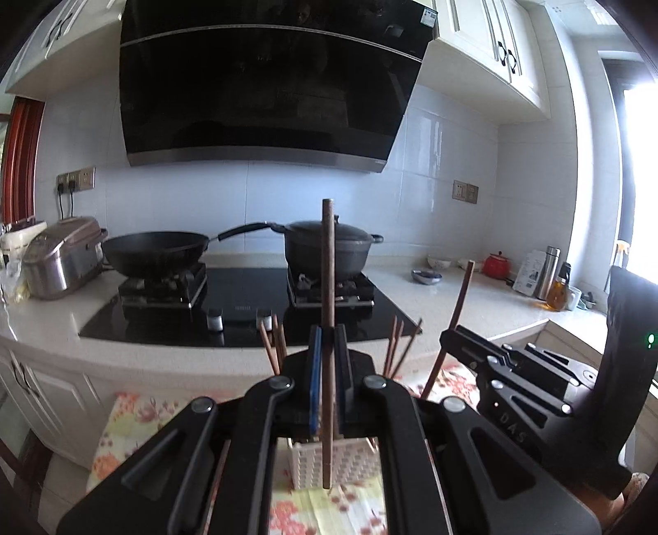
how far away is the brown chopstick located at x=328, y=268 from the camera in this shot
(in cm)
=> 12.1
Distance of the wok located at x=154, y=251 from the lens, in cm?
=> 43.8
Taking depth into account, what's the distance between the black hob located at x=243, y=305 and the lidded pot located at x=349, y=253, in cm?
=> 28.9
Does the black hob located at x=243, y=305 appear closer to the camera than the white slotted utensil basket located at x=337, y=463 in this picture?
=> No.
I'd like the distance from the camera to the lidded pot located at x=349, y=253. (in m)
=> 0.597
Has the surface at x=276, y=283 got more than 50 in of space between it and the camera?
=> No.
